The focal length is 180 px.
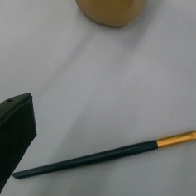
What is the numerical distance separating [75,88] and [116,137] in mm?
55

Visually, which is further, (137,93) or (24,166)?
(137,93)

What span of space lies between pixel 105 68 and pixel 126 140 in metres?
0.069

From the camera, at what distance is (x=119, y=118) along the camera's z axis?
15.2 centimetres

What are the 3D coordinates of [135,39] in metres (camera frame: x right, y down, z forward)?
(0.038, -0.060, 0.181)

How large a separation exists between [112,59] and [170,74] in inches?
2.22

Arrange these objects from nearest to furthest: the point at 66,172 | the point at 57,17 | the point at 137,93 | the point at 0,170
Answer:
the point at 0,170 → the point at 66,172 → the point at 137,93 → the point at 57,17

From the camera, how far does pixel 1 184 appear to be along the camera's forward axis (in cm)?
6.6

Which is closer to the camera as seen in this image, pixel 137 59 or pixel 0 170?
pixel 0 170

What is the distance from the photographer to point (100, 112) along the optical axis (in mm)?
154

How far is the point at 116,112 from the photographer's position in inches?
6.06

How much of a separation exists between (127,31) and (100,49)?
36 millimetres

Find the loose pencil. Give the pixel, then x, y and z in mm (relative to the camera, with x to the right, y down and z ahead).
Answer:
(106, 152), at (6, 42, 138)

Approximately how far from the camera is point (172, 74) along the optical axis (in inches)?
6.59

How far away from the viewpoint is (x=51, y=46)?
177 millimetres

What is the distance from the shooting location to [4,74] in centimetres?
16.6

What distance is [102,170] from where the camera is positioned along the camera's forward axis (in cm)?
13.7

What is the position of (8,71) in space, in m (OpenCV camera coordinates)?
(-0.083, -0.024, 0.167)
